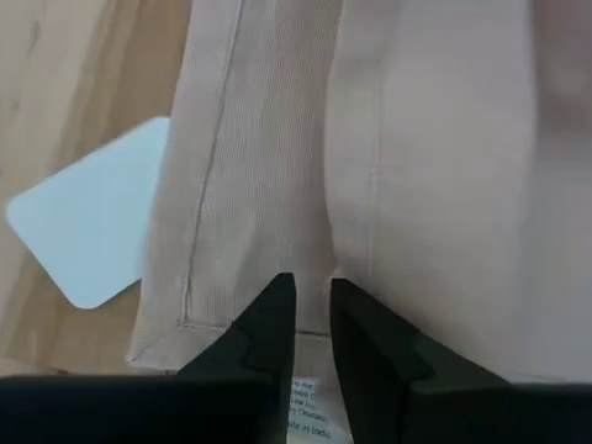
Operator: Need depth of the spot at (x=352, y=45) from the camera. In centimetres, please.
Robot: 11 cm
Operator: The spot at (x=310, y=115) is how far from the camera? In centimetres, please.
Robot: 11 cm
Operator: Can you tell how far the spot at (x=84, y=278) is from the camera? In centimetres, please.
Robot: 10 cm
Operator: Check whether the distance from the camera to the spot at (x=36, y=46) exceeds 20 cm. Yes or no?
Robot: No
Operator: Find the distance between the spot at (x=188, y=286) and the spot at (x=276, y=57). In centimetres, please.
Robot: 7 cm
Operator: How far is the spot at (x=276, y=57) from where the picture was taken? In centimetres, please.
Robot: 11 cm
